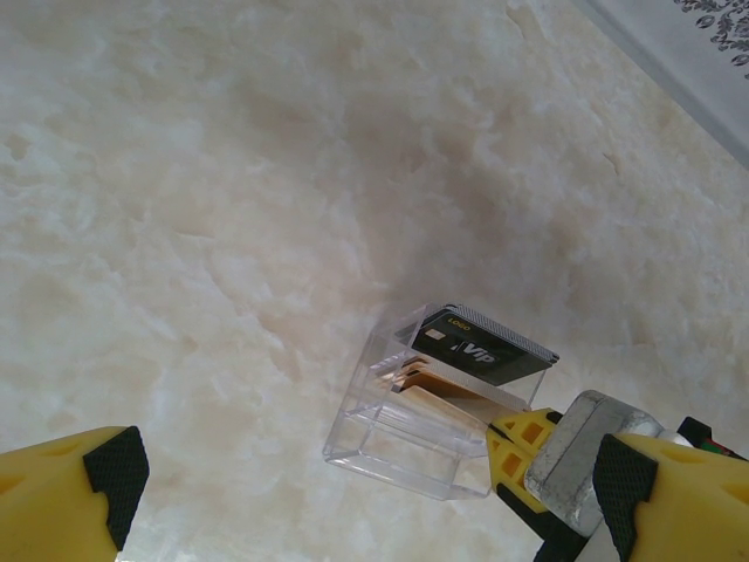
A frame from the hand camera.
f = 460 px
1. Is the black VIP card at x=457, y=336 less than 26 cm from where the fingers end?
yes
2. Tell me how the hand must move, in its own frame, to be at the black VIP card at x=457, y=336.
5.4 cm to the right / 8.2 cm down / 17.4 cm forward
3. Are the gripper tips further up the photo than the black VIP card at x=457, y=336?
no
